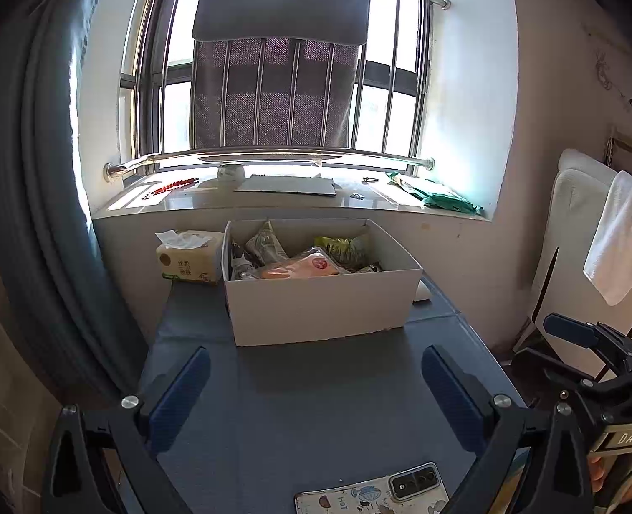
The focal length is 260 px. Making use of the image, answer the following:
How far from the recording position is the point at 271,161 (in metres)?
1.026

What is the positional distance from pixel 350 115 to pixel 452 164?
0.440 m

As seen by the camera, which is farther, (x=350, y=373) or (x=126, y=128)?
(x=126, y=128)

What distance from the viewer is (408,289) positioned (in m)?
0.373

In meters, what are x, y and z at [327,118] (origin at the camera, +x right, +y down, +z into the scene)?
(0.043, -0.531, 0.882)

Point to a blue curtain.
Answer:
[43,192]

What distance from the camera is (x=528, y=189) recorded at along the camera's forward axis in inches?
25.25

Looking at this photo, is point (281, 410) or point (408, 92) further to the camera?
point (408, 92)

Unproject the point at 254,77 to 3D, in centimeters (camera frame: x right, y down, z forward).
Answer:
(-22.7, -66.4, 75.7)

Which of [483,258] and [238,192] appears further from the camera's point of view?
[483,258]

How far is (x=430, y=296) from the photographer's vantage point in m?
0.492

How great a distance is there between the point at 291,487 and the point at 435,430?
0.192m

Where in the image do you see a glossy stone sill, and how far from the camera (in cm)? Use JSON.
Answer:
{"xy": [281, 198], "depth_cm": 62.2}

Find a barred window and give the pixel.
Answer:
(281, 79)

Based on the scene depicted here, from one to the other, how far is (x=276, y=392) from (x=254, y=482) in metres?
0.126

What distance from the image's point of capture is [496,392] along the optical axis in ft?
0.947

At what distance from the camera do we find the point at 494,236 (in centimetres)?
71.3

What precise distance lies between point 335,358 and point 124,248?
582 mm

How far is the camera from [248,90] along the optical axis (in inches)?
30.77

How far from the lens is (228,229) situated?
444 millimetres

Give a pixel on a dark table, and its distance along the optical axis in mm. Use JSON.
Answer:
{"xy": [323, 400], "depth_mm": 289}

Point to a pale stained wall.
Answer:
(573, 87)
